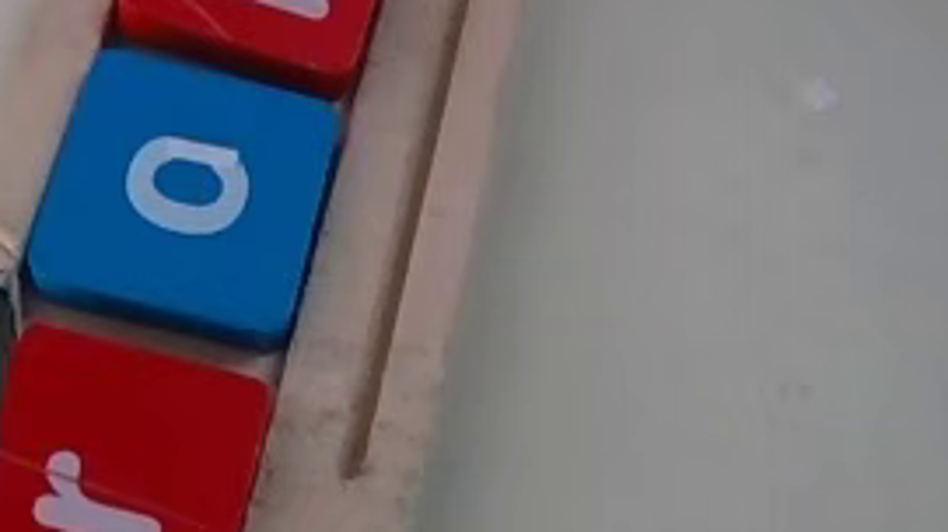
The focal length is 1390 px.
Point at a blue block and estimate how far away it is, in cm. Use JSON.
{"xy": [194, 173], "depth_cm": 16.0}
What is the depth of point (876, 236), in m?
0.18
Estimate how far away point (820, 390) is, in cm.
16.8
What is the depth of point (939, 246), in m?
0.18
